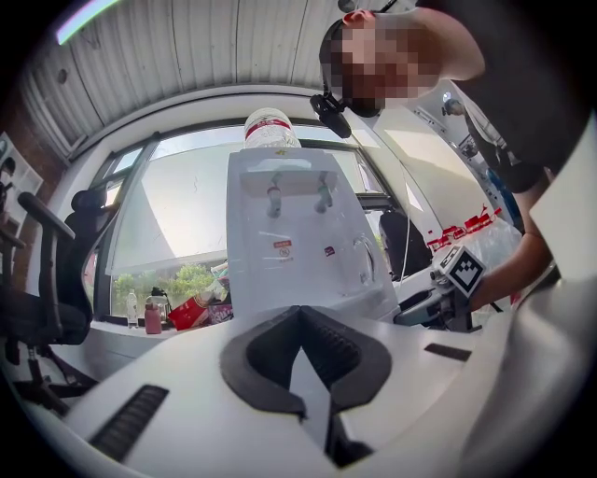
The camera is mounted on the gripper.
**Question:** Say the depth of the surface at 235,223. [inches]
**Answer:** 9

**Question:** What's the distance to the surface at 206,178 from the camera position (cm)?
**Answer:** 103

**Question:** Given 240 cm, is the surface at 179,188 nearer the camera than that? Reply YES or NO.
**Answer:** YES

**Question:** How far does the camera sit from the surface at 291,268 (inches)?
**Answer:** 10

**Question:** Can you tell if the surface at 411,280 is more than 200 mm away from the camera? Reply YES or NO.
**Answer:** YES

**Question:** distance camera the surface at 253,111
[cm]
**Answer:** 139

